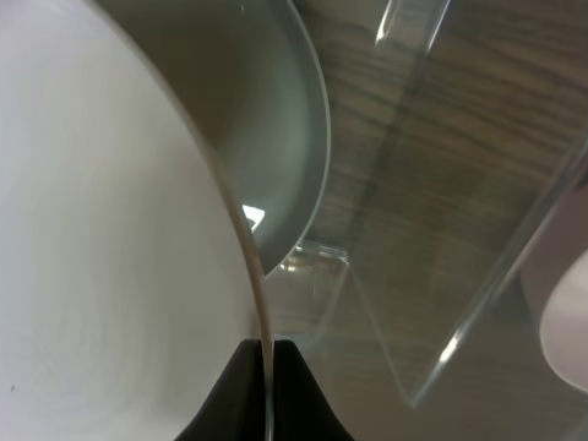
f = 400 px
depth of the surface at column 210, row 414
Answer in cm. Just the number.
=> 6.0
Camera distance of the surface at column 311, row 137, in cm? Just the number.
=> 18.5
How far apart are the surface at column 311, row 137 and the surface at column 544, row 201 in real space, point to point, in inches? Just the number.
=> 4.7
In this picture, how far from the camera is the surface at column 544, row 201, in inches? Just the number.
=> 8.0
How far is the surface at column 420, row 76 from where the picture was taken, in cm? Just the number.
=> 17.3
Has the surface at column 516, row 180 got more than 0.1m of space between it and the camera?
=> yes
